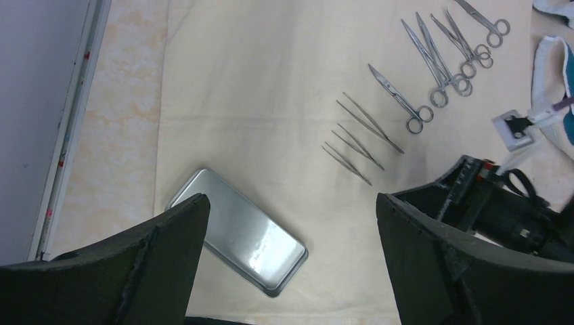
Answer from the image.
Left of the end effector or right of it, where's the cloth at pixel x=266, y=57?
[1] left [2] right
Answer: 1
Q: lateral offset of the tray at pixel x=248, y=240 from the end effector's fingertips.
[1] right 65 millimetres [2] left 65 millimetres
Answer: 2
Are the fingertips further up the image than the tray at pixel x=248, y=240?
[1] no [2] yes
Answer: 2
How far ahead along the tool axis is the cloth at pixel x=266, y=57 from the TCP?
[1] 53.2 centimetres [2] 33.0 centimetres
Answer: 2
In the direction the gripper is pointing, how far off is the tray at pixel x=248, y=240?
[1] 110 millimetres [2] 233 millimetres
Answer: 1
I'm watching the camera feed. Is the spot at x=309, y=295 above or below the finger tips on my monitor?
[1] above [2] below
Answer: 2
